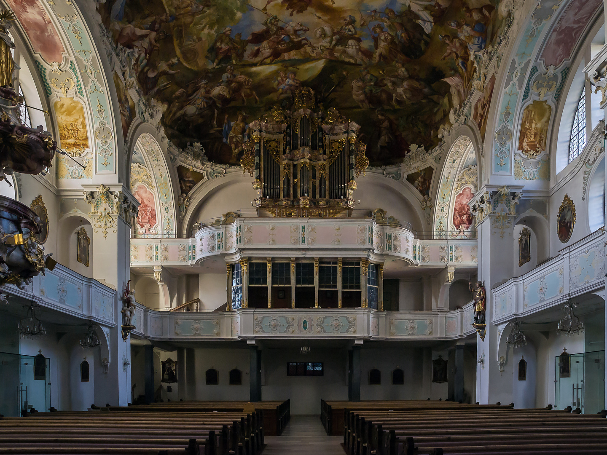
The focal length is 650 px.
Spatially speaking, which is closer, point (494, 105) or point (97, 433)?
point (97, 433)

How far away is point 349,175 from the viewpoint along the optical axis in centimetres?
2873

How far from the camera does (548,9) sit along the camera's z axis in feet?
60.8

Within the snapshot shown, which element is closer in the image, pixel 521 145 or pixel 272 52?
pixel 521 145

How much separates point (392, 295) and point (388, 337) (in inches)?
224

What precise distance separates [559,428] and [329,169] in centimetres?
1985

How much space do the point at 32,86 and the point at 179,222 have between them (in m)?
11.8

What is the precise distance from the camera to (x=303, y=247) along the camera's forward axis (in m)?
27.1

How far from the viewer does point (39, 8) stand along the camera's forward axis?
1853 centimetres

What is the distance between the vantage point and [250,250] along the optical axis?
88.9ft

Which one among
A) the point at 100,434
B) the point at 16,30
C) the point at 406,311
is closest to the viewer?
the point at 100,434

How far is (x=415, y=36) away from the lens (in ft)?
80.9

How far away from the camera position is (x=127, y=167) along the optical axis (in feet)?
74.7

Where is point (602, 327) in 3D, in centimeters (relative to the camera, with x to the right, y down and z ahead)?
(901, 300, 1970)

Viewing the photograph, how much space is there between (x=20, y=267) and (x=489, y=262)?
15.9 m

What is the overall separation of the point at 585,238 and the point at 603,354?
17.5 ft

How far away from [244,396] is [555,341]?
15500 millimetres

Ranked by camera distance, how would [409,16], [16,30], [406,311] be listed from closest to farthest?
[16,30] < [409,16] < [406,311]

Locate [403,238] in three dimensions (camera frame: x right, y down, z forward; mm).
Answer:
(4307, 464, 28266)

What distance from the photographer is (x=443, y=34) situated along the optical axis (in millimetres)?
23531

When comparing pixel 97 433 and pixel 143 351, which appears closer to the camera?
pixel 97 433

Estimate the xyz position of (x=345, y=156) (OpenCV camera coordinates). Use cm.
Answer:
(185, -318, 2908)

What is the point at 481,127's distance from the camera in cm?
2309
